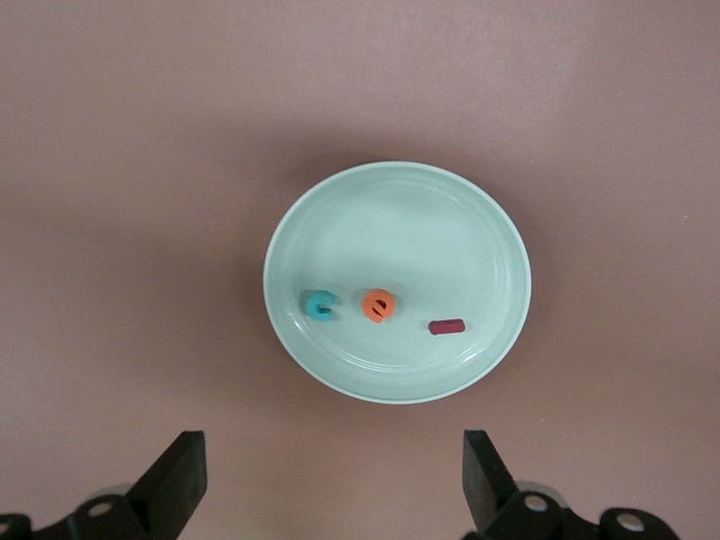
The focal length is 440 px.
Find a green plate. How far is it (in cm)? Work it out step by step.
Location: (406, 230)
Opposite edges: (263, 282), (530, 282)
Size in the image = 530 - 263 = 267 px
Real size: about 19.5 cm
Distance = focal length * real size / size in the image = 440 * 19.5 / 267 = 32.1 cm
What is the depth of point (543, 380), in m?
0.374
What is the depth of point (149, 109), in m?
0.310
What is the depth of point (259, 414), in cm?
41.0
